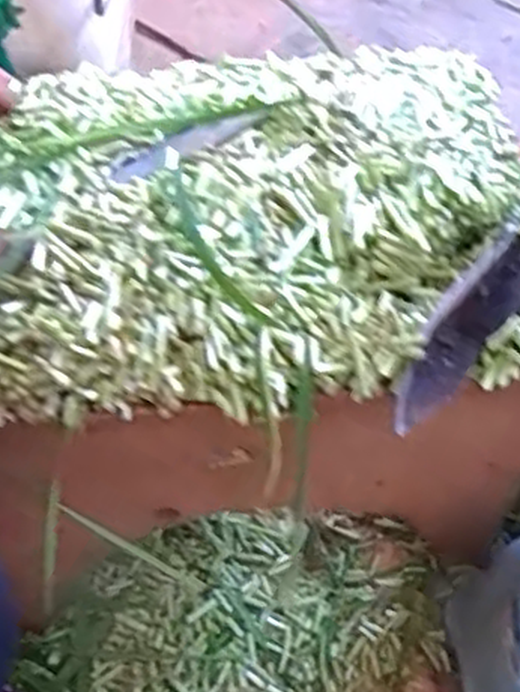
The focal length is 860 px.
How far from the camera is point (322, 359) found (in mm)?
487

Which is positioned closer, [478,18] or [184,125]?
[184,125]

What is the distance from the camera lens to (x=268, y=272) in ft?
1.656

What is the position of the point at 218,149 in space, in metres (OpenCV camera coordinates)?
(-0.026, -0.125, 0.560)

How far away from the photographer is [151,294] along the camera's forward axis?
48.7 centimetres

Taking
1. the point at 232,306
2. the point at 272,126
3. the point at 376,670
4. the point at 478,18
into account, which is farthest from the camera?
the point at 478,18

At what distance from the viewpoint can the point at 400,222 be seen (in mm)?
523

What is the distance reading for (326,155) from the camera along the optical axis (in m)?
0.557

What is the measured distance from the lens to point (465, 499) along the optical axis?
618 mm

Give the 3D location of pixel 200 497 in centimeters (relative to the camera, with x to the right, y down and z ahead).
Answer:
(-4.0, 10.3, 58.1)

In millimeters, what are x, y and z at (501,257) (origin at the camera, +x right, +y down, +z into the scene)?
(149, -54, 528)

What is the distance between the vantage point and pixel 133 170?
0.560 metres

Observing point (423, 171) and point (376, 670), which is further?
point (376, 670)

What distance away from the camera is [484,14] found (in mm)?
1229

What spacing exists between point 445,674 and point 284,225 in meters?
0.392

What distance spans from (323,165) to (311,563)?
1.162 ft

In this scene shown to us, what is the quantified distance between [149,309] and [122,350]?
0.028 metres

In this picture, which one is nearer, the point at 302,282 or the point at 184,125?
the point at 302,282

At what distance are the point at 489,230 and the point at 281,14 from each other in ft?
2.592

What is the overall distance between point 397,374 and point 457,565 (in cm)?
29.9

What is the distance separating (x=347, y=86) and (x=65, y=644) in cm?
47.7

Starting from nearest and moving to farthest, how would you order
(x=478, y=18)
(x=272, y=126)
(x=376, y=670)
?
1. (x=272, y=126)
2. (x=376, y=670)
3. (x=478, y=18)

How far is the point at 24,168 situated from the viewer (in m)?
0.561
